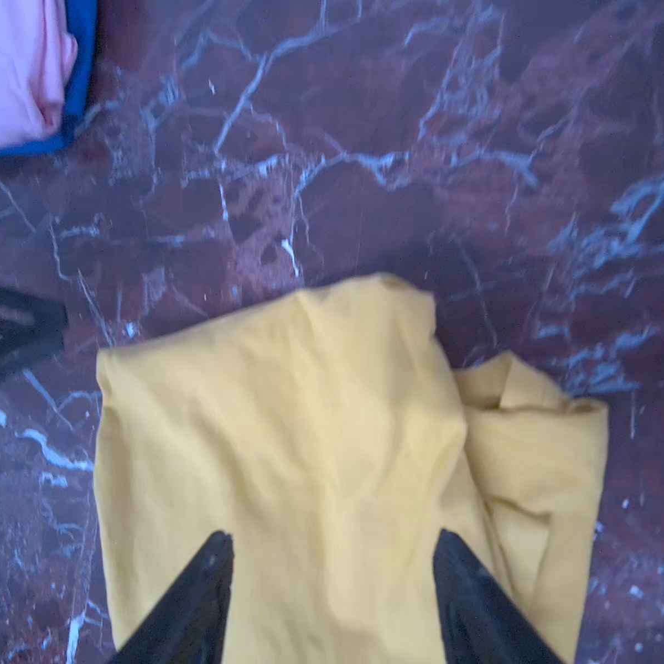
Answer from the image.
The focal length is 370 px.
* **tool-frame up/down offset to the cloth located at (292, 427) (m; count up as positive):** -0.057
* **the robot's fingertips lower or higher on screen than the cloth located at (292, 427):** lower
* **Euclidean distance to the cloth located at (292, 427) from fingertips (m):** 0.127
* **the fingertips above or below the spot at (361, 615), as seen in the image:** above
